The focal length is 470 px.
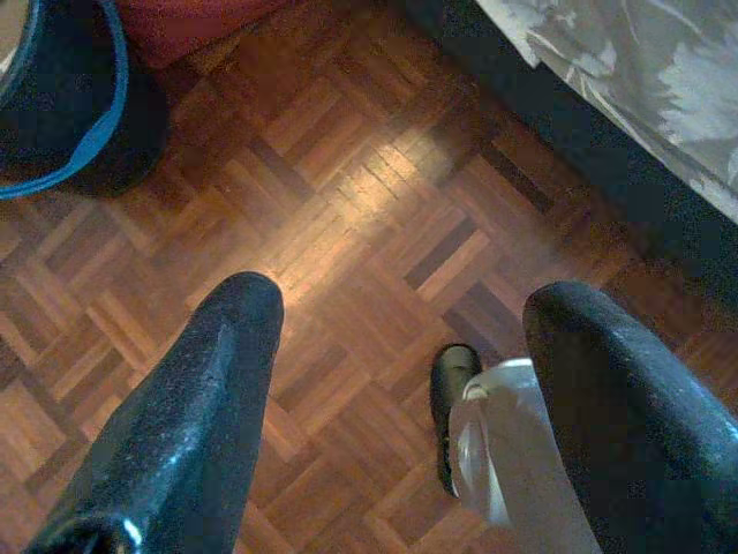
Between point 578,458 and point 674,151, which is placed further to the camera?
point 674,151

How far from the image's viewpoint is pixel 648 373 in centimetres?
6.5

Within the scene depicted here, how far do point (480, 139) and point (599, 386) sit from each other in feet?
2.052

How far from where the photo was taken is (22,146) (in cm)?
45.8

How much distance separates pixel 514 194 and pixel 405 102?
8.06 inches

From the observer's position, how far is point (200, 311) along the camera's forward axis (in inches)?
3.14

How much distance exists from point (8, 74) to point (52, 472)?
56.3 cm

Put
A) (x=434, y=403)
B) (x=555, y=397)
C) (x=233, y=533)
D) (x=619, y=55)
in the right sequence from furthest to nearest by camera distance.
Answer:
(x=434, y=403), (x=619, y=55), (x=555, y=397), (x=233, y=533)

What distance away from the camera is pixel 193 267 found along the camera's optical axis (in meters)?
0.676

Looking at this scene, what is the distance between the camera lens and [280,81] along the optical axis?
0.675 m

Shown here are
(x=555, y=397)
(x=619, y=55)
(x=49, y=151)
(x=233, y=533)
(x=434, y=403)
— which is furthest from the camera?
(x=434, y=403)

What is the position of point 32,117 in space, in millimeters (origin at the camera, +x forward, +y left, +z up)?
(448, 334, 158)

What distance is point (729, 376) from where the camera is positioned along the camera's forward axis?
23.91 inches

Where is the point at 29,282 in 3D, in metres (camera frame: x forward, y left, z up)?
(0.704, 0.529, -0.007)

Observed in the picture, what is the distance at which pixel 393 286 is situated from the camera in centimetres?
65.1

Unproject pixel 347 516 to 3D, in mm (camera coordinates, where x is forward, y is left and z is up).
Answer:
(640, 35, -333)

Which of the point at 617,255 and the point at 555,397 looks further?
the point at 617,255

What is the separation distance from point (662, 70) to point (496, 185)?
0.286 metres

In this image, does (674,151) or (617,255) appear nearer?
(674,151)

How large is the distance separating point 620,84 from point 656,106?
37mm

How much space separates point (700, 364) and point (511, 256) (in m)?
0.287

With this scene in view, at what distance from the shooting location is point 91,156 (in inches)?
20.34

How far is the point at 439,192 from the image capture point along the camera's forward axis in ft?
2.138
